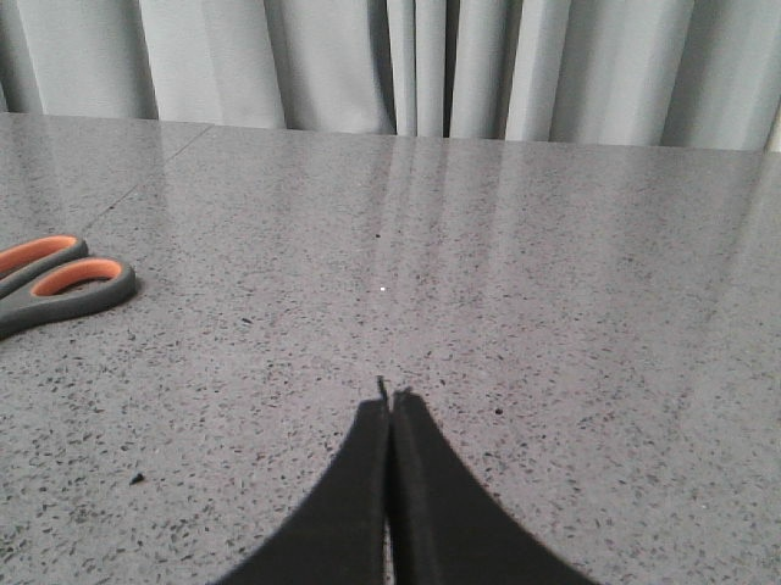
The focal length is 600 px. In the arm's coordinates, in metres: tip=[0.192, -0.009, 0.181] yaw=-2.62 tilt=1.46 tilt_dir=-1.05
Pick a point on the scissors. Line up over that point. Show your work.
Scissors: at (42, 271)
Where the gripper would land: below the picture
Error right in the picture ≈ -0.174 m
Error up in the picture ≈ 0.184 m
Picture right, in the arm's axes = (cos(yaw), sin(yaw)) = (cos(-2.62), sin(-2.62)) = (-0.867, -0.498)
Picture up, in the arm's axes = (-sin(yaw), cos(yaw)) = (0.498, -0.867)
Move = error right * picture right + error up * picture up = -0.174 * (-0.867, -0.498) + 0.184 * (0.498, -0.867) = (0.242, -0.073) m
New position = tip + move = (0.192, -0.009) + (0.242, -0.073) = (0.434, -0.082) m
Distance to move = sqrt(0.242^2 + (-0.073)^2) = 0.253 m
Lined up already (within 0.02 m)? 0.253 >= 0.02, so no
